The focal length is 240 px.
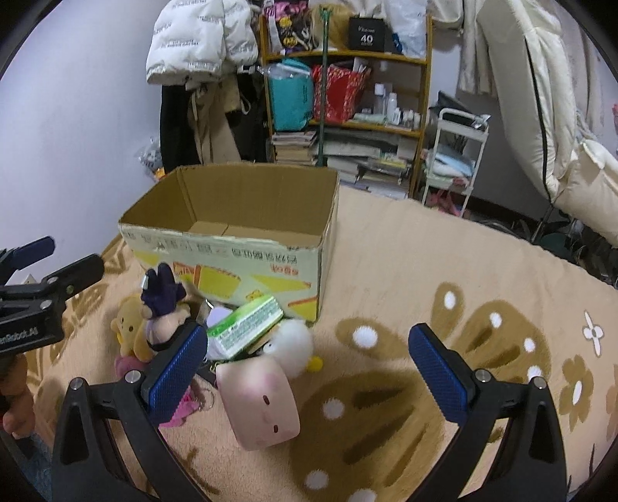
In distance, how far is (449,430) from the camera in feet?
0.512

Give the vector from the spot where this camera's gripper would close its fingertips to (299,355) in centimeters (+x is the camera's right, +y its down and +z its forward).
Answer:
(-0.9, 5.1, 6.8)

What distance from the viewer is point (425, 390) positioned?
0.632 ft

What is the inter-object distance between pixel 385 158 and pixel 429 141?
0.224m

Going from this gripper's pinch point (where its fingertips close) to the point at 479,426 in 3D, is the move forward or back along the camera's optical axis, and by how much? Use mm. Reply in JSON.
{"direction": "back", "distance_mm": 90}

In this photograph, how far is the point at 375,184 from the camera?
106.3 cm

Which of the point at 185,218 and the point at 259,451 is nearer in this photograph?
the point at 259,451

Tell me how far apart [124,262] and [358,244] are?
421 mm

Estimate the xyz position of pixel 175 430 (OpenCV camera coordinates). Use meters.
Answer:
(-0.135, 0.178, 0.166)

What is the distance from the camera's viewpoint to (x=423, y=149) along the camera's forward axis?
82.9 cm

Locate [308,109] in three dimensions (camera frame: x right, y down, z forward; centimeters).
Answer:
(0.1, -63.0, 88.8)

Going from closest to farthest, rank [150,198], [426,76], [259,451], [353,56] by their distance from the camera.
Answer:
[259,451], [150,198], [426,76], [353,56]

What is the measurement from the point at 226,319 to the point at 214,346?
0.027 meters

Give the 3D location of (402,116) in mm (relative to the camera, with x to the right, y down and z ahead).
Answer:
(413, -617, 862)

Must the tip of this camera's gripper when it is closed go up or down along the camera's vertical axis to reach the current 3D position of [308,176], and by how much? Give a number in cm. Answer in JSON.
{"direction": "up", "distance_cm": 13.7}

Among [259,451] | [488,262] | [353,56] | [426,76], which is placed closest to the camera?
[259,451]

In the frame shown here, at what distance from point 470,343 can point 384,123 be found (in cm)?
94.2

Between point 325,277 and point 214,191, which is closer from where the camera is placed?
point 325,277

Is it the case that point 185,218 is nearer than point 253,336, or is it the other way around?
point 253,336

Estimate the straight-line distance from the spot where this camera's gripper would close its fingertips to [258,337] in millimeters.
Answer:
93

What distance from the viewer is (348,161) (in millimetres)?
1028

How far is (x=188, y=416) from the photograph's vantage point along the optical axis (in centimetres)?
17.9

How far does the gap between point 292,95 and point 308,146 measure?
0.258 m

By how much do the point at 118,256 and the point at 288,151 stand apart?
0.886 metres

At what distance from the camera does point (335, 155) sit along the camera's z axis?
1.025m

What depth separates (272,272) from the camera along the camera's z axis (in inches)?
8.19

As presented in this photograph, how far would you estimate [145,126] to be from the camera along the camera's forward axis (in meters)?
0.873
